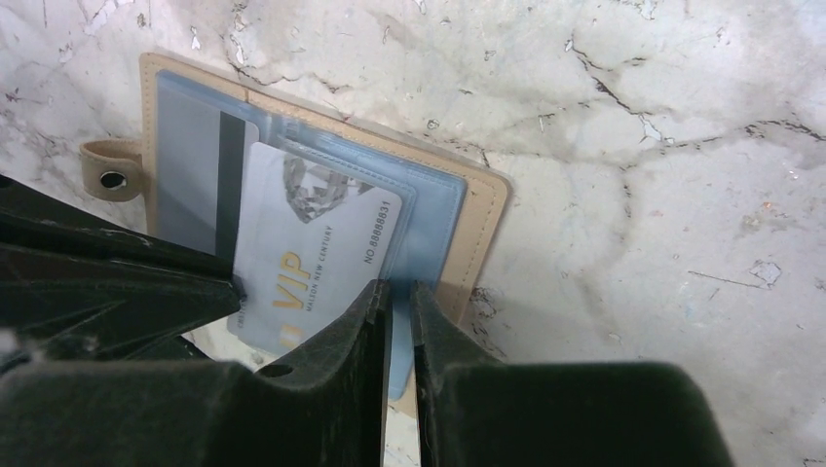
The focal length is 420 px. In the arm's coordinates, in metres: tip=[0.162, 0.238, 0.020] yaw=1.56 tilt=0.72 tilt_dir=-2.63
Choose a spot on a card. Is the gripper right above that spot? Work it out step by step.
Card: pixel (319, 218)
Where the gripper would land: (411, 280)
Offset right in the picture ≈ -0.034 m
Offset up in the picture ≈ 0.023 m
Picture right, in the arm's axes = (cos(yaw), sin(yaw)) = (cos(1.56), sin(1.56)) = (0.011, 1.000)
Picture up, in the arm's axes = (-sin(yaw), cos(yaw)) = (-1.000, 0.011)
Move = offset right × picture right + offset up × picture up = -0.034 × (0.011, 1.000) + 0.023 × (-1.000, 0.011) = (-0.023, -0.034) m
Target = tip + move = (0.162, 0.238) + (-0.023, -0.034) = (0.139, 0.204) m
Distance to move = √((-0.023)² + (-0.034)²) = 0.041 m
Lined up (within 0.02 m)? 0.041 ≥ 0.02, so no
